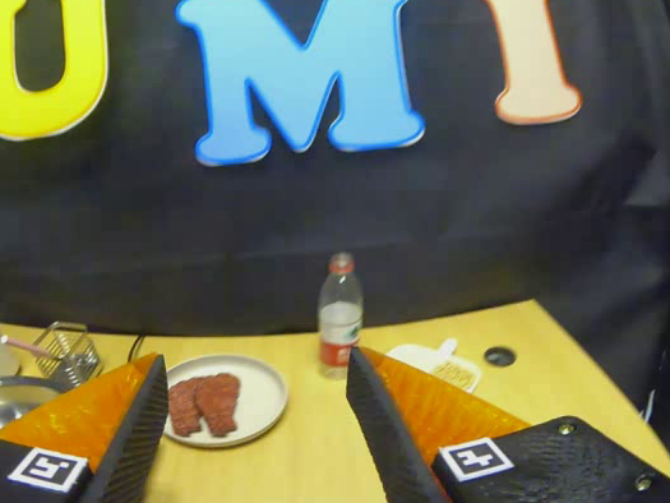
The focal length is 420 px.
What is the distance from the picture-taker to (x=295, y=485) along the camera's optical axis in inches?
16.73

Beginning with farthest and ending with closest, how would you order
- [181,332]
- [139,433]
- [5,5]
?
[181,332], [5,5], [139,433]

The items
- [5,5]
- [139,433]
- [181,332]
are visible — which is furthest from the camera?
[181,332]

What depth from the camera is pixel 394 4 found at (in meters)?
0.507

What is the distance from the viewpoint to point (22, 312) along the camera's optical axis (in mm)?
626

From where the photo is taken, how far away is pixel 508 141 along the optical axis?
2.003 feet

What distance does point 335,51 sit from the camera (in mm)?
529

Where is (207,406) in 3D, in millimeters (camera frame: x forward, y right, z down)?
(522, -164, 253)

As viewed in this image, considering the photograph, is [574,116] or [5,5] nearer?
[5,5]

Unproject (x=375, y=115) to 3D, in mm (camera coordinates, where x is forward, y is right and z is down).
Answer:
(578, 67, -224)

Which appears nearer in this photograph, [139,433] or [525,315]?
[139,433]

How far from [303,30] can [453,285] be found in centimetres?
53.9

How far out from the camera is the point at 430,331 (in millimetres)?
711

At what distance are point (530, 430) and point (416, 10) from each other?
626 mm

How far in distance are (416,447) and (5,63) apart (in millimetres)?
724

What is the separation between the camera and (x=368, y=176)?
2.027ft

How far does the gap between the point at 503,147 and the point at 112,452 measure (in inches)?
26.47

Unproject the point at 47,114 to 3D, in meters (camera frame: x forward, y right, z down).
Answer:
(0.474, -0.428, -0.225)

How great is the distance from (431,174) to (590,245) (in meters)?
0.389

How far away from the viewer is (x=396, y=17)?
0.515 m

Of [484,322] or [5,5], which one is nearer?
[5,5]

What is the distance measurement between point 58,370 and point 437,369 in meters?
0.592

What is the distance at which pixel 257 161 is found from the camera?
58.8 cm
